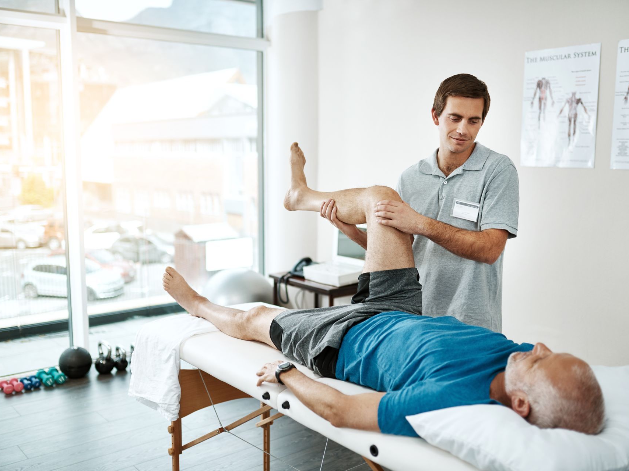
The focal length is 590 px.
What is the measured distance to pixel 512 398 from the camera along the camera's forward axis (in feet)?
4.39

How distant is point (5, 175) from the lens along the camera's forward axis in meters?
3.23

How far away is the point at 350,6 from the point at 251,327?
2.33 m

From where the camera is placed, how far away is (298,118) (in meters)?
3.87

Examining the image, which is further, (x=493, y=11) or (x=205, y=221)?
(x=205, y=221)

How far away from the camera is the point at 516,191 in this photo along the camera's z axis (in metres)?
1.87

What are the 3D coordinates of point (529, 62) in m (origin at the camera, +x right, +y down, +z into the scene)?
(0.94, -0.76, 2.60)

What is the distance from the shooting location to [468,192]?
1923mm

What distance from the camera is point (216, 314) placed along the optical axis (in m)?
2.14

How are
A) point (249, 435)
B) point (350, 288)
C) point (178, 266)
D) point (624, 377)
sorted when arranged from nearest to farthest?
point (624, 377), point (249, 435), point (350, 288), point (178, 266)

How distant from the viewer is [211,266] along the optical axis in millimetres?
4109

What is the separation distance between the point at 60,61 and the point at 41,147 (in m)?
0.50

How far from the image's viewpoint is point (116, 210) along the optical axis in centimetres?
370

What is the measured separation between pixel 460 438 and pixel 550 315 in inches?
63.5

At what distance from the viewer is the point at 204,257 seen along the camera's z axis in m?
4.08

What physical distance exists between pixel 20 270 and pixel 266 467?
6.52 feet

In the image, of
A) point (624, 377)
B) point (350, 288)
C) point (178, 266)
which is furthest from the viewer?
point (178, 266)

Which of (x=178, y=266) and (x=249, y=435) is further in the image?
(x=178, y=266)

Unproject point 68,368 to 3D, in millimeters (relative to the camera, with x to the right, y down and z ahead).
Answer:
(-1356, 736, 3263)

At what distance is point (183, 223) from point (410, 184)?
225cm

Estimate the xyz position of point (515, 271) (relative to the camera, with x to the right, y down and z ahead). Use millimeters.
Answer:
(929, 165, 2745)

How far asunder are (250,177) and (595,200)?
243cm

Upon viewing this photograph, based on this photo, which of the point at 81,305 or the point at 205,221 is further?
the point at 205,221
